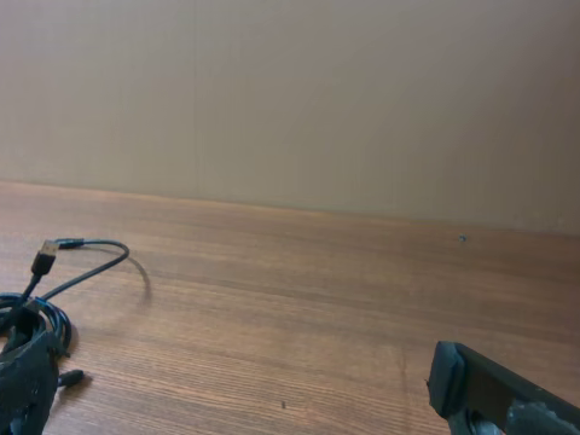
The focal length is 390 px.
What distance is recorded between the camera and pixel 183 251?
495 mm

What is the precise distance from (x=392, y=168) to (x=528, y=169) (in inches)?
7.28

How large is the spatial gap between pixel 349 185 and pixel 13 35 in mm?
582

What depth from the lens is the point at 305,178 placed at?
625 millimetres

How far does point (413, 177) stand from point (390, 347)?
1.017 ft

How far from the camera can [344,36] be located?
537 mm

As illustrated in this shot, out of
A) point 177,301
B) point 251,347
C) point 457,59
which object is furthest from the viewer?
point 457,59

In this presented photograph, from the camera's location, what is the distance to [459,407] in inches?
3.53

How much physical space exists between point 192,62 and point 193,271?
315 mm

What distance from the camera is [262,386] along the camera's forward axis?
31.7 centimetres

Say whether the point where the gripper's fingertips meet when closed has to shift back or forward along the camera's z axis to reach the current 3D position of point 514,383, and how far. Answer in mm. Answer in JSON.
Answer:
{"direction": "back", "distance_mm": 19}

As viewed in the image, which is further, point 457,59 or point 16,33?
point 16,33

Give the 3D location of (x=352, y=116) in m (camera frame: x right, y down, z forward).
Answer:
(0.088, -0.146, 0.579)

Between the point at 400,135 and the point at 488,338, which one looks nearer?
the point at 488,338

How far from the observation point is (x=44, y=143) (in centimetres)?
64.5

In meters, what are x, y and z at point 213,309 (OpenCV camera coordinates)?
(-0.080, 0.095, 0.398)

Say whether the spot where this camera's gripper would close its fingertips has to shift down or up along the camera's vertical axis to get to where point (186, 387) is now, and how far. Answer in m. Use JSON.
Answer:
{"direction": "down", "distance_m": 0.102}

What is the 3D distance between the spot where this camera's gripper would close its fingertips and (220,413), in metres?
0.230

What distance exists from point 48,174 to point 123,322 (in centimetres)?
44.4

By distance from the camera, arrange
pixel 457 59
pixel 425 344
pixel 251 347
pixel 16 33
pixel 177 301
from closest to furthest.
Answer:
pixel 251 347, pixel 425 344, pixel 177 301, pixel 457 59, pixel 16 33

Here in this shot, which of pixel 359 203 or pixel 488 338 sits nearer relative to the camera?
pixel 488 338

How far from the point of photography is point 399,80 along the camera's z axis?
0.553 meters

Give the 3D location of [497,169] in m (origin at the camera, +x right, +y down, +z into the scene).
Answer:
(0.294, -0.068, 0.590)

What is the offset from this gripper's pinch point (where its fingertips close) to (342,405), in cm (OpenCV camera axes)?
(5.0, 11.1, 21.4)

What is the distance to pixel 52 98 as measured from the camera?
0.611 meters

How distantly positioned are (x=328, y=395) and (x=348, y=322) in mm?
96

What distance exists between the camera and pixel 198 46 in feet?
1.832
